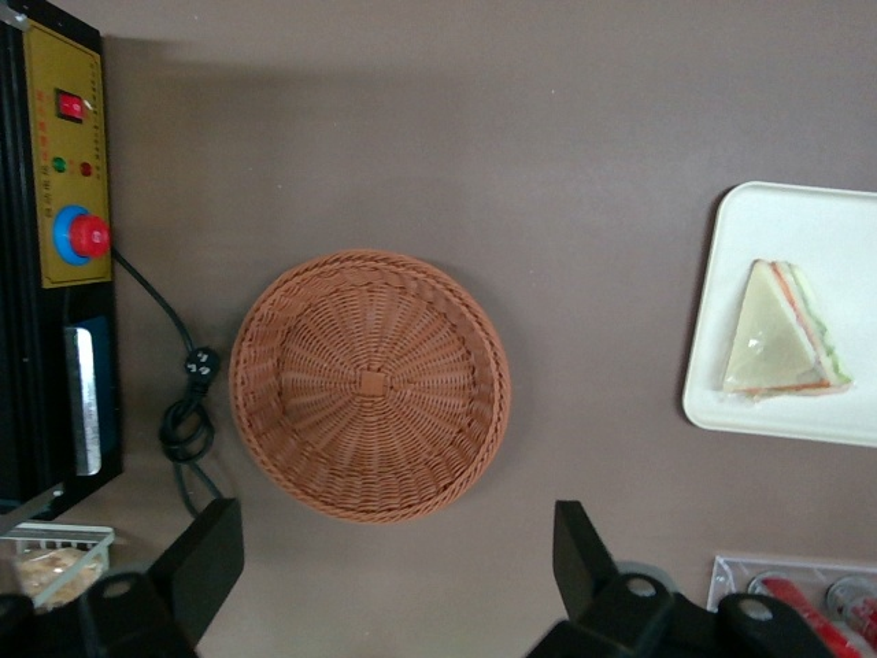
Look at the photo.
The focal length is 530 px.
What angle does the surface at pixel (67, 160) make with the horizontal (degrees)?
Approximately 88°.
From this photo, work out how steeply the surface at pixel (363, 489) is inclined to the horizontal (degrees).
Approximately 50°.
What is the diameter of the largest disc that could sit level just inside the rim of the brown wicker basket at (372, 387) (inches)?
Approximately 11 inches.
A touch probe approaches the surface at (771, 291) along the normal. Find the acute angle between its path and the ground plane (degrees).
Approximately 89°.
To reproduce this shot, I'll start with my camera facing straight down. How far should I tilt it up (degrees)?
Approximately 10°.
